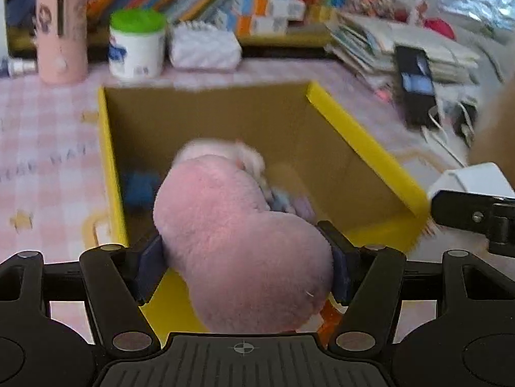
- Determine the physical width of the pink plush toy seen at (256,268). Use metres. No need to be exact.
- approximately 0.04 metres
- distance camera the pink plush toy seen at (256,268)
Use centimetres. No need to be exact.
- approximately 11 centimetres
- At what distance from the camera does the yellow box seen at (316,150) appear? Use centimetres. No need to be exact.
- approximately 43 centimetres
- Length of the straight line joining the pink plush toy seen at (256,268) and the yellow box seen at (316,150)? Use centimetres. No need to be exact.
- approximately 33 centimetres
